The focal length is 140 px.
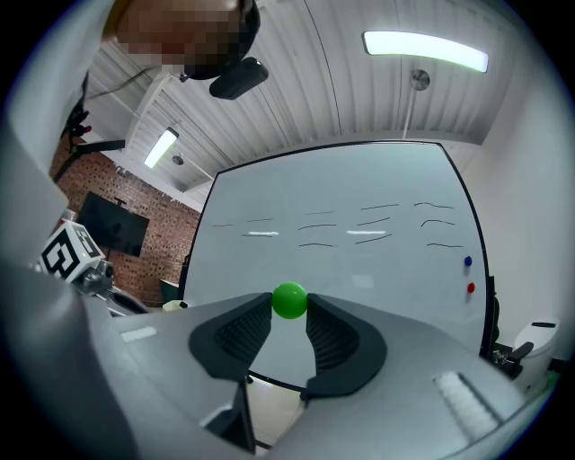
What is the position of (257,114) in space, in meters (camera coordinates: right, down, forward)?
(-0.338, -1.225, 1.193)

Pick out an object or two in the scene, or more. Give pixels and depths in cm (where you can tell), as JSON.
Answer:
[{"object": "round green magnet", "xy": [289, 302], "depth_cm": 9.9}, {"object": "whiteboard", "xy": [358, 261]}, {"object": "red magnet", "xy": [471, 288]}, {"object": "blue magnet", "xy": [467, 263]}]

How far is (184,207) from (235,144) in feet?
6.929

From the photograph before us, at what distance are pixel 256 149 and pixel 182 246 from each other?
261.7 centimetres

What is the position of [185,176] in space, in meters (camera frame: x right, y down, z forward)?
(-2.046, -1.022, 2.217)

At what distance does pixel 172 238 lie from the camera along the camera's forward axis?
2.412 metres

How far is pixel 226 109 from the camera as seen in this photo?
1.113 m

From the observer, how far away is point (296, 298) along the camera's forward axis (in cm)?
10.0

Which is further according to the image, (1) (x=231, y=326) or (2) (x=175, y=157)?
(2) (x=175, y=157)

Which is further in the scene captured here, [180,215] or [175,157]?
[180,215]

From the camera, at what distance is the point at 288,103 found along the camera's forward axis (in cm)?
107.5

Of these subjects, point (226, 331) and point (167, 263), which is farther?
point (167, 263)

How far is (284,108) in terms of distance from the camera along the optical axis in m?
1.125

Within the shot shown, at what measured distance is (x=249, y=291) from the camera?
0.409m

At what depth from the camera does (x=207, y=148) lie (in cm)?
162.2

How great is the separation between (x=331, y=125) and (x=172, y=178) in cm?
305.8

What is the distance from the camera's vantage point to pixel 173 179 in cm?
227.6

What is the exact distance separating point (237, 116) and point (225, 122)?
18.9 cm
